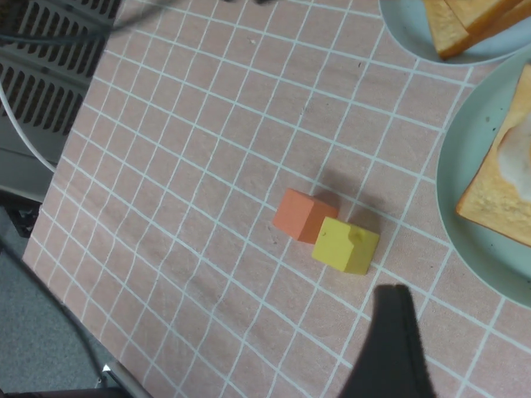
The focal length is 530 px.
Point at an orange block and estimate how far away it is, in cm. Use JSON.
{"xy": [302, 211], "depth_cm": 44.1}
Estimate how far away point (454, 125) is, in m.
0.398
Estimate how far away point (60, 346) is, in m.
1.752
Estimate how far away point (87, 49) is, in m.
0.957
